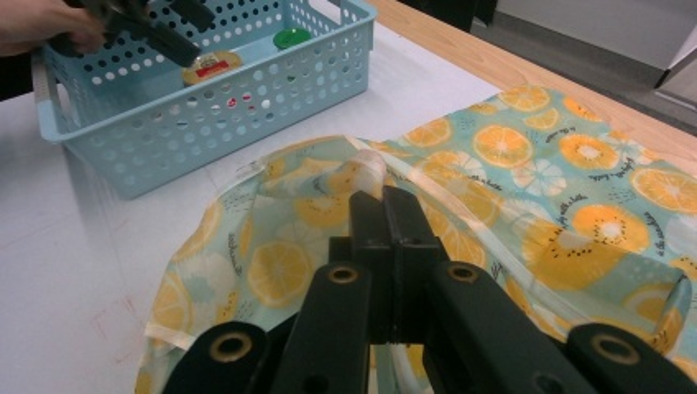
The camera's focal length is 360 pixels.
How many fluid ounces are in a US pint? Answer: There are 16 US fluid ounces in a US pint.
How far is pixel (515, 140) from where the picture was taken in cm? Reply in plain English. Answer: The distance from the camera to pixel (515, 140) comes out to 32.2 cm.
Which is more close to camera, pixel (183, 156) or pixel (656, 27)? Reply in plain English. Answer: Of pixel (183, 156) and pixel (656, 27), nearest the camera position is pixel (183, 156).
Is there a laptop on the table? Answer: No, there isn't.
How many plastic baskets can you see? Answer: There is one plastic basket.
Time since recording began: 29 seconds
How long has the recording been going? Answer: 29 seconds.
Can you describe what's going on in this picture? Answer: A black gripper is holding or pressing on a thin, fruit-patterned cloth spread over a table with a white covering. Behind it is a light blue plastic basket with a few small items inside, and a hand and another dark gripper-like device are at the upper left.
